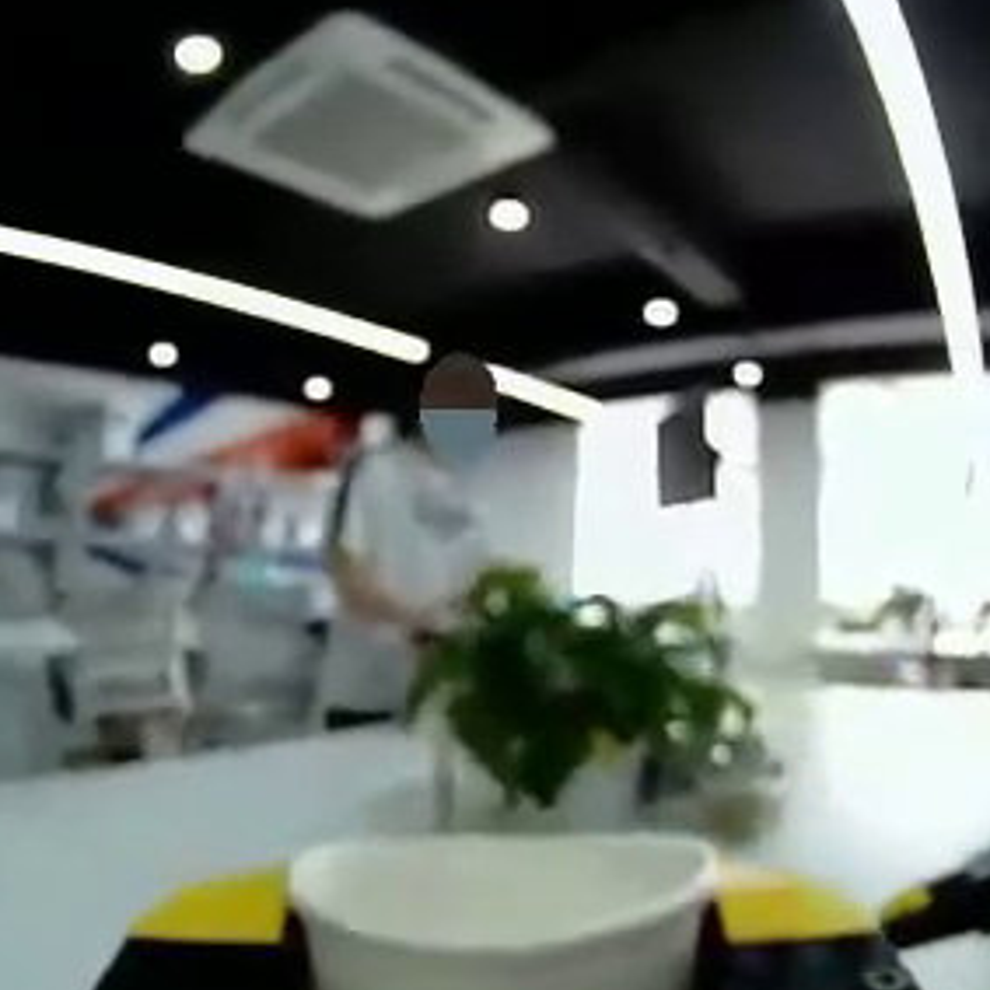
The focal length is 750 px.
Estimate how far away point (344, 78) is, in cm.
184.4
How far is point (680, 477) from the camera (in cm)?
228.4
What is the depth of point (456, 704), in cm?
84.3
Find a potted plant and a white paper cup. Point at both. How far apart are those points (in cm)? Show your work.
Potted plant: at (557, 694), depth ≈ 74.6 cm
White paper cup: at (501, 977), depth ≈ 7.4 cm
Offset across the image ≈ 11.6 cm
Depth offset = 74.6 − 7.4 = 67.2 cm
Distance = √(offset across the image² + depth offset²) = √(11.6² + 67.2²) = 68.2 cm
